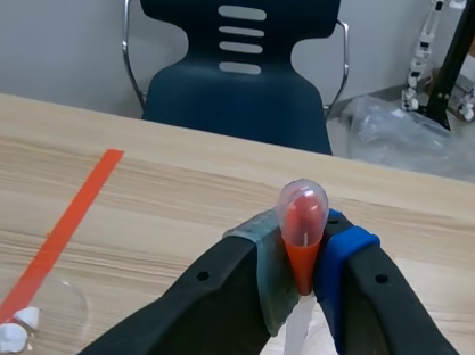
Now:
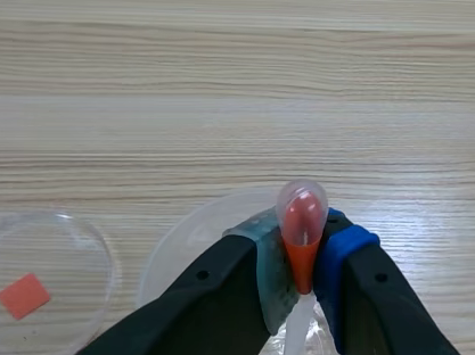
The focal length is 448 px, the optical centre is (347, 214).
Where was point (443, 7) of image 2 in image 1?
[443, 196]
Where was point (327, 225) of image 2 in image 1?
on the gripper
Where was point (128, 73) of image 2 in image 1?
[241, 213]
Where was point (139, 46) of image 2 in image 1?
[248, 195]
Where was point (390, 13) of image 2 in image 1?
[409, 195]
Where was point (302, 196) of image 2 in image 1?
moved
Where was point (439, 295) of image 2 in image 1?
out of view
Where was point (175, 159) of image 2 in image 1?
hidden
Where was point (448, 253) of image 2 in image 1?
out of view
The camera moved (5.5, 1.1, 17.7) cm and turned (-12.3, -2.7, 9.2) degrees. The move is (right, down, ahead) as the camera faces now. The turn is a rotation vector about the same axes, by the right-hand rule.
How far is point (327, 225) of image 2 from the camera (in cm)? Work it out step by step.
In image 1: it moves with the camera, so can't triangulate
Depth by eye ≈ 11.0 cm
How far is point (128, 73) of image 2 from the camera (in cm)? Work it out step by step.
In image 1: (241, 213)
Lens distortion: small
Corrected for the turn = (241, 213) rotated by (12.3, 2.7, -9.2) degrees = (255, 132)
Shift in x = 255 - 128 = 127 px
Pixels from centre = 255 - 347 = -92 px
Depth = (focal length × move right - pixels from centre × move ahead) / shift = (448 × 5.5 - (-92) × 17.7) / 127 = (2464 - (-1628.4)) / 127 = 4092.4 / 127 = 32.2 cm
